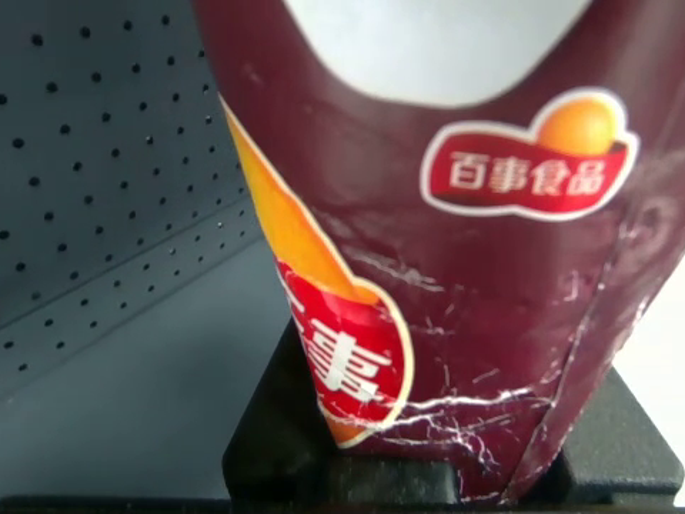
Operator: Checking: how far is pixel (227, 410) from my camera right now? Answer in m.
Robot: Approximately 0.336 meters.
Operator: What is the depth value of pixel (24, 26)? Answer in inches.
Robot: Estimated at 9.8 inches.
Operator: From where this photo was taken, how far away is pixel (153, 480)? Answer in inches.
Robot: 11.6 inches from the camera.
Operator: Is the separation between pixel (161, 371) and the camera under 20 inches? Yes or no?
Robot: Yes.
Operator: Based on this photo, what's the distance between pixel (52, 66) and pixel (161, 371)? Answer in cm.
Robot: Just about 20.8 centimeters.
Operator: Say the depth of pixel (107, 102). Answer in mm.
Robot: Estimated at 301 millimeters.
